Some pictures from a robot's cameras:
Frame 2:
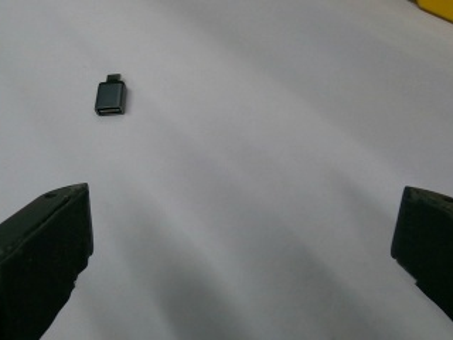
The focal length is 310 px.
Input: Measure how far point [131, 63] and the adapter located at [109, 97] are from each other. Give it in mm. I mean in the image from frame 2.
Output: 34 mm
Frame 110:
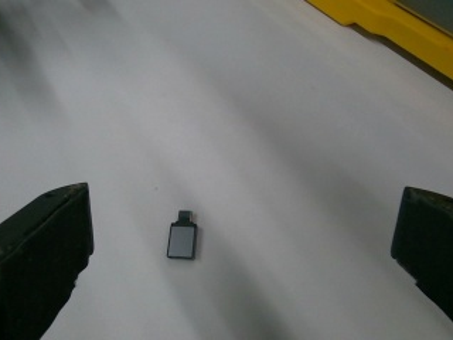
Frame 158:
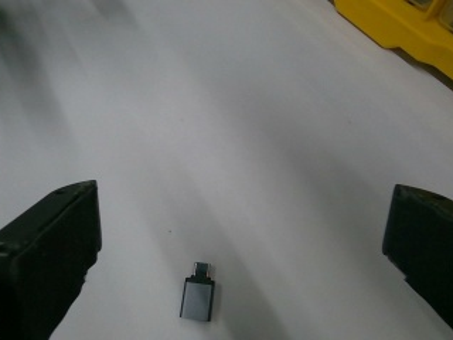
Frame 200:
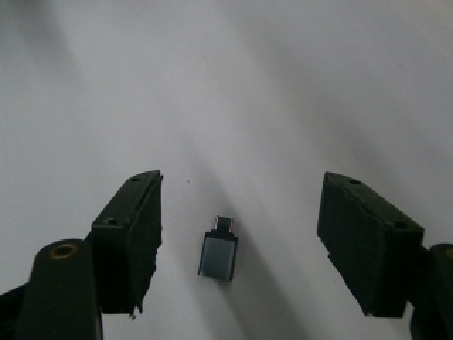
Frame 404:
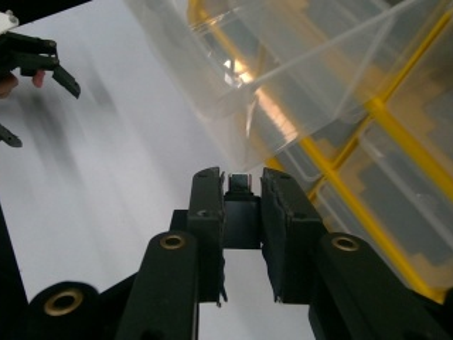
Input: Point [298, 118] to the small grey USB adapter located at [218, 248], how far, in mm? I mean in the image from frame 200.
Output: 76 mm
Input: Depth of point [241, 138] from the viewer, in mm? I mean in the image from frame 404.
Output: 153 mm
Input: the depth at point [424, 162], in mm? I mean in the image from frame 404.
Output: 181 mm
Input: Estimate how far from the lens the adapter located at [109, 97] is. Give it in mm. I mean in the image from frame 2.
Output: 158 mm
